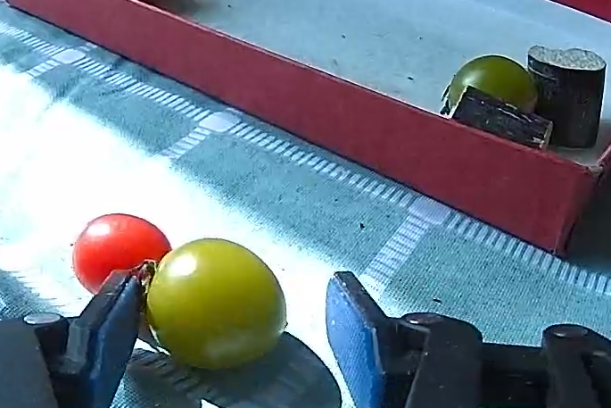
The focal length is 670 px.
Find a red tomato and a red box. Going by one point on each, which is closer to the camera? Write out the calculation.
Red tomato: pixel (119, 249), depth ≈ 17.5 cm
Red box: pixel (329, 104), depth ≈ 23.2 cm
Compare the depths: 17.5 < 23.2
Answer: red tomato
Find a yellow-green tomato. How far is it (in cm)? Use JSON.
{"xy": [213, 314], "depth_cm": 14.7}
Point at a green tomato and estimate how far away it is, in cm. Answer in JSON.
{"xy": [491, 82], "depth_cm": 23.5}
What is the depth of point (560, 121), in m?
0.242
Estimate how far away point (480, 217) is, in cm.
21.2
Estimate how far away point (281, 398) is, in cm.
15.5
